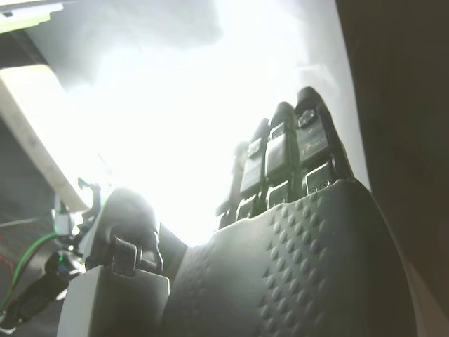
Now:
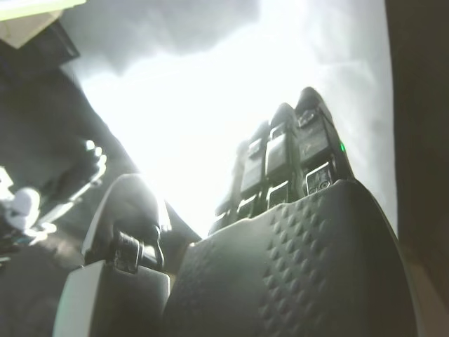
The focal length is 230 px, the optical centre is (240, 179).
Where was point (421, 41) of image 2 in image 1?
[375, 42]
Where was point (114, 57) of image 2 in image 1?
[86, 70]
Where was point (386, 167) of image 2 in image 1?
[357, 168]
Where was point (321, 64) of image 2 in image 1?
[284, 69]
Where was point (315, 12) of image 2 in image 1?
[273, 19]
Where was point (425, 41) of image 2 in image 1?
[379, 42]
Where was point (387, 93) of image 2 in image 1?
[348, 95]
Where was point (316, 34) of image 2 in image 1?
[275, 40]
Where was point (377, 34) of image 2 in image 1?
[333, 38]
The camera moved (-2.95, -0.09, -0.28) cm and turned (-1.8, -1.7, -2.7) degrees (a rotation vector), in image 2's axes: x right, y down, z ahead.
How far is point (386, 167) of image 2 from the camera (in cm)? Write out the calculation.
In image 1: (357, 168)
Lens distortion: small
With the camera's turn undone = (357, 168) rotated by (1.8, 1.7, 2.7) degrees = (366, 166)
Shift in x = 366 − 386 = -20 px
Pixels from centre = 366 − 240 = 126 px
Depth = (focal length × move right − pixels from centre × move ahead) ÷ shift = (230 × (-2.95) − 126 × (-0.28)) ÷ (-20) = (-678.5 − (-35.28)) ÷ (-20) = -643.22 ÷ (-20) = 32.2 cm
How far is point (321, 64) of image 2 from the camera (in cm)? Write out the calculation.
In image 1: (284, 69)
Lens distortion: small
With the camera's turn undone = (284, 69) rotated by (1.8, 1.7, 2.7) degrees = (297, 62)
Shift in x = 297 − 321 = -24 px
Pixels from centre = 297 − 240 = 57 px
Depth = (focal length × move right − pixels from centre × move ahead) ÷ shift = (230 × (-2.95) − 57 × (-0.28)) ÷ (-24) = (-678.5 − (-15.96)) ÷ (-24) = -662.54 ÷ (-24) = 27.6 cm
